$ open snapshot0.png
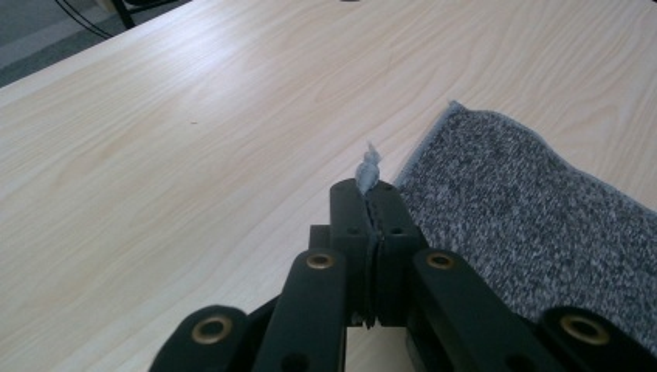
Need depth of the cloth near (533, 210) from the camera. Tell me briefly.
It's about 9.2 inches away.
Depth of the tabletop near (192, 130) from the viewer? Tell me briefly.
It's 10.2 inches away.
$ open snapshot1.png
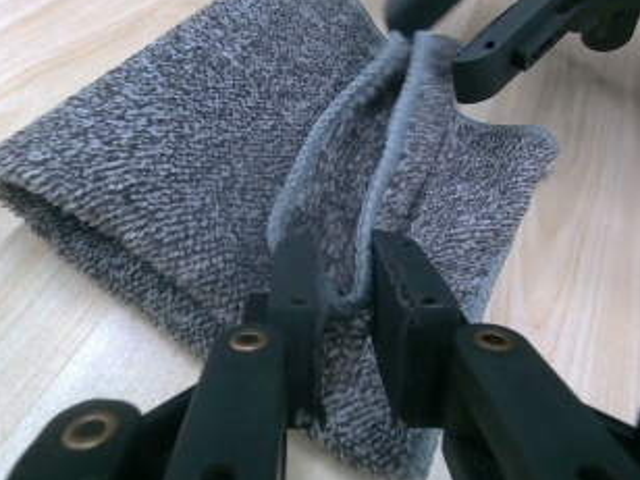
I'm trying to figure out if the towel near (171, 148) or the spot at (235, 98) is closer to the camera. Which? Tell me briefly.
The towel near (171, 148) is the nearer one.
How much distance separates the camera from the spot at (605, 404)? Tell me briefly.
That's 5.8 inches.
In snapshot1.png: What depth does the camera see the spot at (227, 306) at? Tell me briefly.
The spot at (227, 306) sits about 3.9 inches away.
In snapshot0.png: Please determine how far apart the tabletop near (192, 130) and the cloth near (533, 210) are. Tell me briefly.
Around 10.1 inches, point to point.
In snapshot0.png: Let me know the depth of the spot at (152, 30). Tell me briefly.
12.2 inches.
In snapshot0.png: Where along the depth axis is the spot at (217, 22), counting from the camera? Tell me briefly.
12.6 inches or so.
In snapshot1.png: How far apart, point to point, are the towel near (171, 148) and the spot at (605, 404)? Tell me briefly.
I'd say 6.1 inches.
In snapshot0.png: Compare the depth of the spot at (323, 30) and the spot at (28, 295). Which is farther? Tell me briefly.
The spot at (323, 30), I'd say.
